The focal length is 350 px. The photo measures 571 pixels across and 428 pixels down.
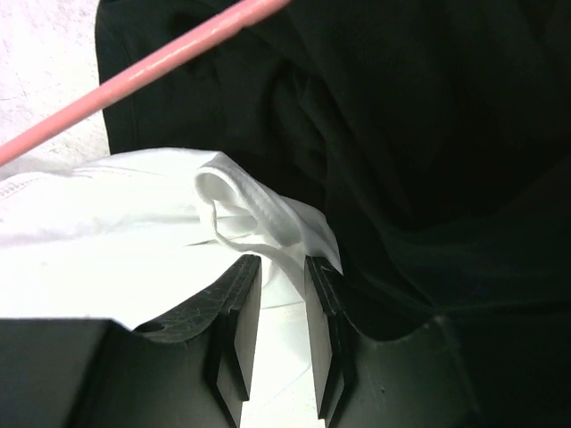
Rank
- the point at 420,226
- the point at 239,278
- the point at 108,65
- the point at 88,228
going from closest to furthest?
the point at 420,226, the point at 239,278, the point at 108,65, the point at 88,228

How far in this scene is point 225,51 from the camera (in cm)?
14.3

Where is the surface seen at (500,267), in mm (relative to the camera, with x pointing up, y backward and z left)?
(-14, -92, -58)

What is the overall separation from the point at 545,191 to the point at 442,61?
0.04m

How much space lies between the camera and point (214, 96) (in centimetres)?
15.7

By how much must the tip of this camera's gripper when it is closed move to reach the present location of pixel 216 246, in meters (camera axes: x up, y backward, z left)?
(0.001, -0.037, 0.033)

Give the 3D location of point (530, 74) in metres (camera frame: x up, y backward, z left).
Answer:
(0.035, -0.088, -0.062)

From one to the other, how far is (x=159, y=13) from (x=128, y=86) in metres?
0.06

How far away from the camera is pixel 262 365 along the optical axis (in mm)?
202

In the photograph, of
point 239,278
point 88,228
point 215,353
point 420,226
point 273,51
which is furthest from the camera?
point 88,228

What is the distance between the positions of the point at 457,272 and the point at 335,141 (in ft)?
0.16

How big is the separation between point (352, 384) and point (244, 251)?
4.77 inches

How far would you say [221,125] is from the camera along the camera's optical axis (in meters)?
0.16

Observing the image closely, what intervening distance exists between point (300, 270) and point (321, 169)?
0.171 ft

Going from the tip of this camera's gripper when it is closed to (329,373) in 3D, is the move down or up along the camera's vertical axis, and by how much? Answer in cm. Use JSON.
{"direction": "down", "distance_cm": 1.7}

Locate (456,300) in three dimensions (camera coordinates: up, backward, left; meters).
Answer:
(-0.027, -0.108, -0.054)

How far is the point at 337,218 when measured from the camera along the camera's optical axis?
13.3cm

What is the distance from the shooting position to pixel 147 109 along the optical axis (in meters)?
0.18

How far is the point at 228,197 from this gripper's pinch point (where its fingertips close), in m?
0.04

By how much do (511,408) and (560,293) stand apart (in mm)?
101

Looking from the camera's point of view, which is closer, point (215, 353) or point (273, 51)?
point (215, 353)

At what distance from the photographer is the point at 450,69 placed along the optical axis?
9.4cm

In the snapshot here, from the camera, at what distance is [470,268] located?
0.305 feet

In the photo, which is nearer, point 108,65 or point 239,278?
point 239,278

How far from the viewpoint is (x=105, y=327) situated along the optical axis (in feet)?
0.11

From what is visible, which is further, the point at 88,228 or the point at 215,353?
the point at 88,228

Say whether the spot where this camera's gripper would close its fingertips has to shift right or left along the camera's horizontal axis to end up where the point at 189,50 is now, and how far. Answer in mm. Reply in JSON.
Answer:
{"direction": "left", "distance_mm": 23}
